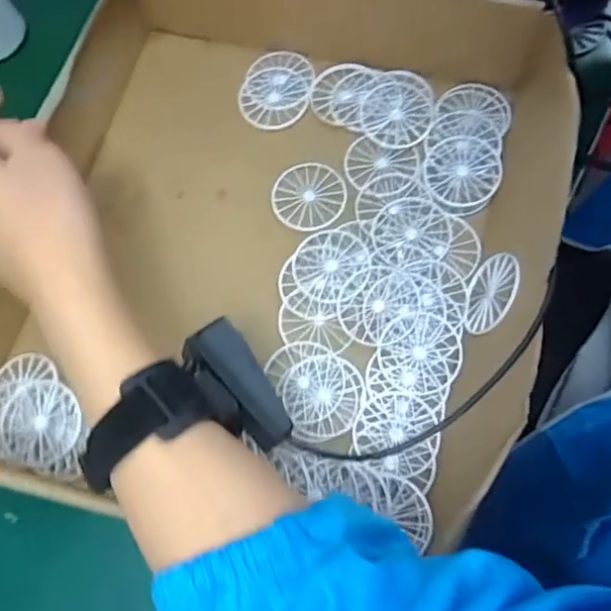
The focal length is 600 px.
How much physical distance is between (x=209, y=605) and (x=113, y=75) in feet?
1.231

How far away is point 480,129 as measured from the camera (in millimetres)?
416

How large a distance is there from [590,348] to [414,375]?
19.7 centimetres

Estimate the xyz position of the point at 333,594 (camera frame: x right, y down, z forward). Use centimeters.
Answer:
(1.0, 9.9, 19.9)

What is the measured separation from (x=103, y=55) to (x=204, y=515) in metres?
0.340

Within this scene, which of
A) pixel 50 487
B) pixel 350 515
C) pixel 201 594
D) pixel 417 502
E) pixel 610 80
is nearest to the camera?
pixel 201 594

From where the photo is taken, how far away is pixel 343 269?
390 millimetres

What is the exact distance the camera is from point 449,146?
412 mm

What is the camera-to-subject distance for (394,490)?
0.339 m

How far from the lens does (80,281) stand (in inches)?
11.60

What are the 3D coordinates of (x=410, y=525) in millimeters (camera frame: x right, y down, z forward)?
(60, 125, 333)

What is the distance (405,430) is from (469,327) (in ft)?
0.249

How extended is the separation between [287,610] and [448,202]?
0.282m

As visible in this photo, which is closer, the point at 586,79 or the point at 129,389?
the point at 129,389

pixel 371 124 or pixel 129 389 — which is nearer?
pixel 129 389

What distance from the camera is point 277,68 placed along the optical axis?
0.453 metres

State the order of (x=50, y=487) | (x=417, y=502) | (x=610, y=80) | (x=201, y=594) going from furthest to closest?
(x=610, y=80) > (x=417, y=502) > (x=50, y=487) > (x=201, y=594)

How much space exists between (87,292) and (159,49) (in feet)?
0.821

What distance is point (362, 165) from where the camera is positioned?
0.419 m

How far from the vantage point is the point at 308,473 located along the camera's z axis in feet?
1.140

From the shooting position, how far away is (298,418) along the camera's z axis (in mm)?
362

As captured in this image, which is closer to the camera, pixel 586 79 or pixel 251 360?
pixel 251 360

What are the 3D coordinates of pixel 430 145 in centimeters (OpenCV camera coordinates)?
(8.6, -11.0, 41.4)
